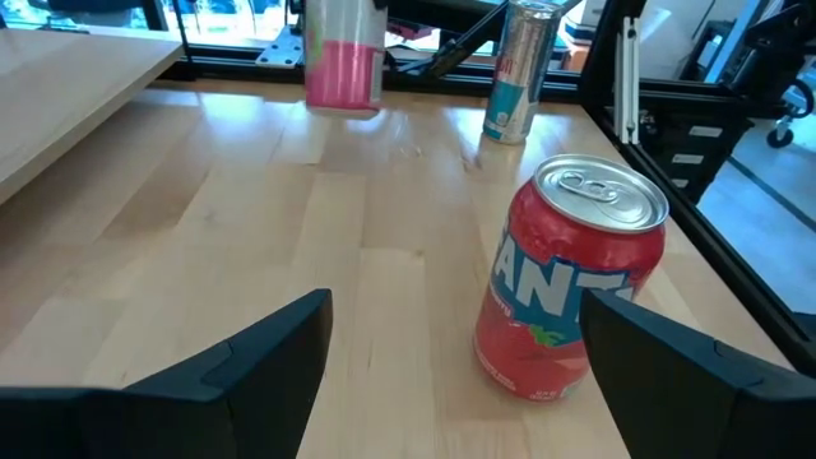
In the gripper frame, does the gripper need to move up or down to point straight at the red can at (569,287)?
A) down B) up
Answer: A)
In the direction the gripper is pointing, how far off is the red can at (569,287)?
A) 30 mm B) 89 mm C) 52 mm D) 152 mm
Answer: C)
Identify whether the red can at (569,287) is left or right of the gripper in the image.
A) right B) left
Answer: A)
